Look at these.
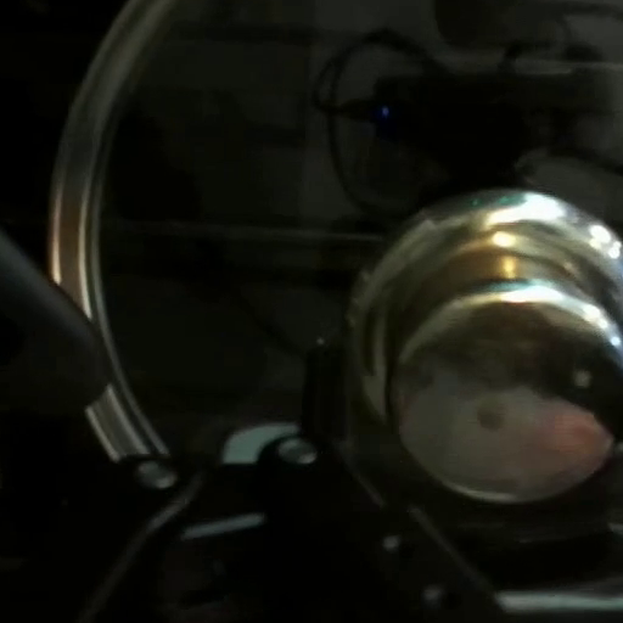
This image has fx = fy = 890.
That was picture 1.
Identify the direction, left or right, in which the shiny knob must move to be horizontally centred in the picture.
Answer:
Left.
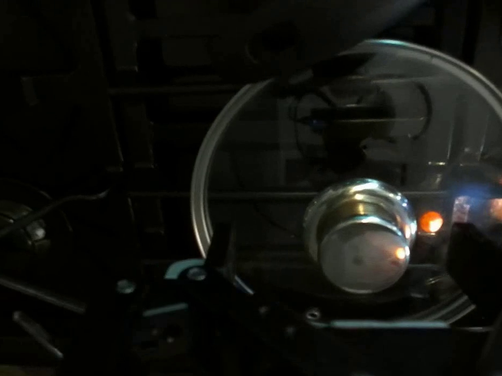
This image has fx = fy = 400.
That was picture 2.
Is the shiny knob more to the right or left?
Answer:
Right.
